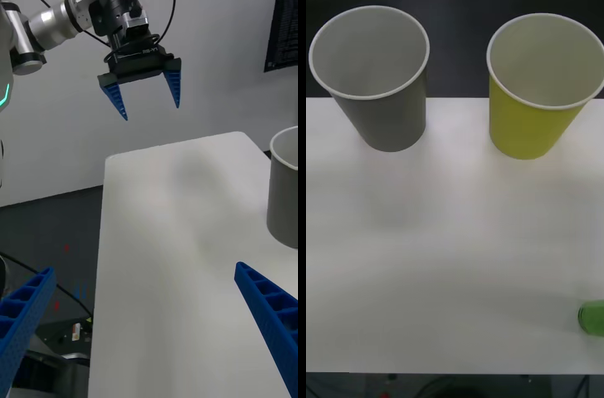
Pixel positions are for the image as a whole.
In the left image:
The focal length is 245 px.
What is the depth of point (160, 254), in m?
0.623
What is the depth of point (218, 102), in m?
1.796
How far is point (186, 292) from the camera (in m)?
0.536
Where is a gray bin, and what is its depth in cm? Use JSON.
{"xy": [284, 186], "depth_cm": 49.5}
